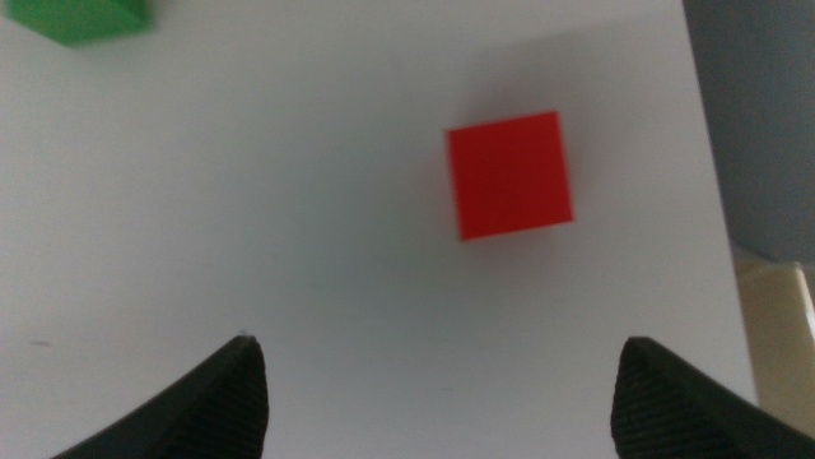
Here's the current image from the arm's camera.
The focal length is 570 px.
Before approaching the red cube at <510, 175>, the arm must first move four centimetres right and one centimetre up.
